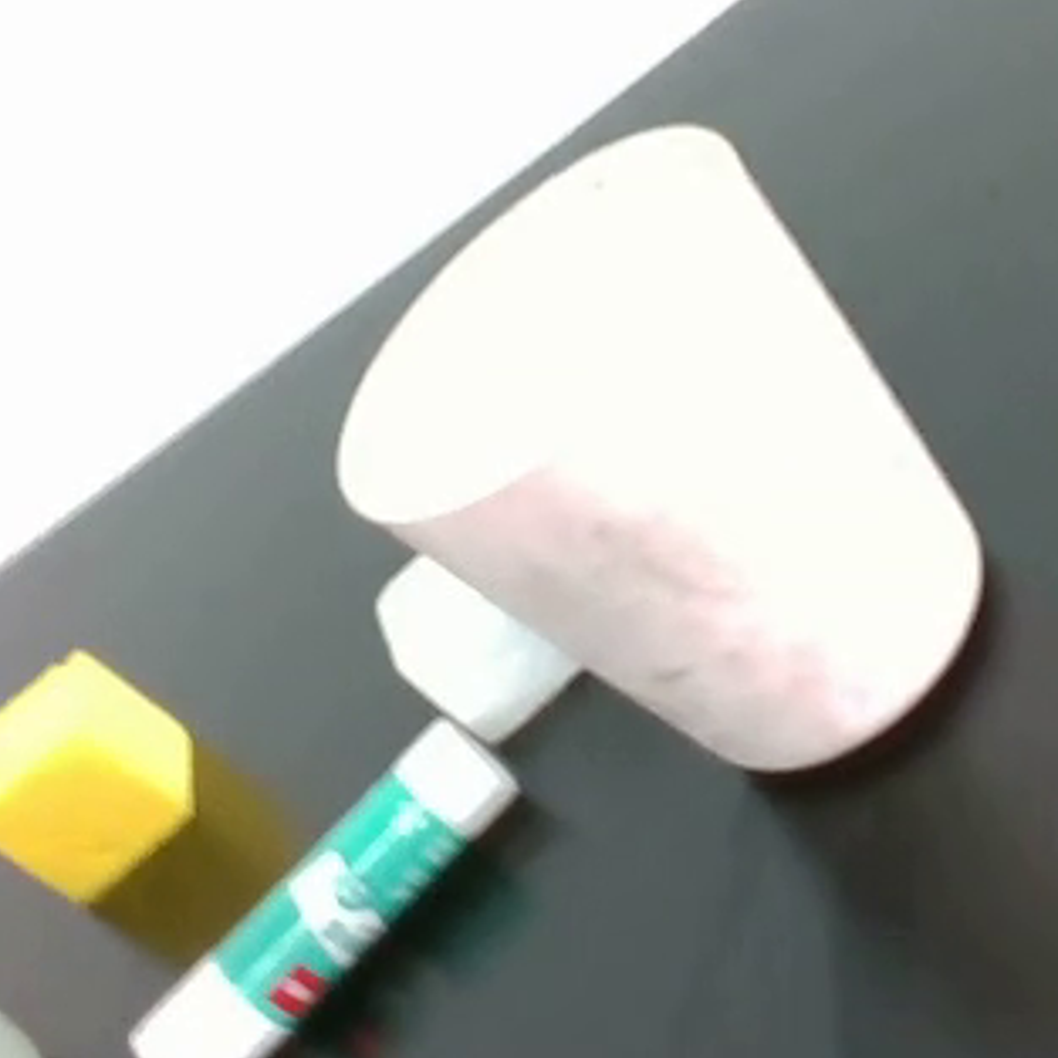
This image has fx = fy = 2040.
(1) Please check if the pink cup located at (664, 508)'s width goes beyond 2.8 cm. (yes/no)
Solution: yes
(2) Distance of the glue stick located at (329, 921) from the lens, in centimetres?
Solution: 34.2 cm
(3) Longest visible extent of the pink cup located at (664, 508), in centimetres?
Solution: 9.6 cm
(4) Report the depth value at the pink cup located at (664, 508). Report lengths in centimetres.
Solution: 25.4 cm
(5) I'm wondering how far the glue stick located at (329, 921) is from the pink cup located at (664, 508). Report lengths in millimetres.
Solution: 124 mm
